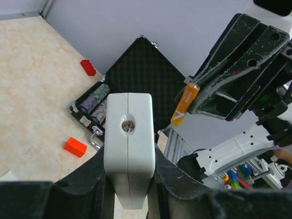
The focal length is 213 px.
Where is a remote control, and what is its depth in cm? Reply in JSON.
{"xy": [129, 142], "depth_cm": 8.5}
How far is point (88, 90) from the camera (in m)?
0.67
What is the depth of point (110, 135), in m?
0.09
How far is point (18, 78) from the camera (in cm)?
56.7
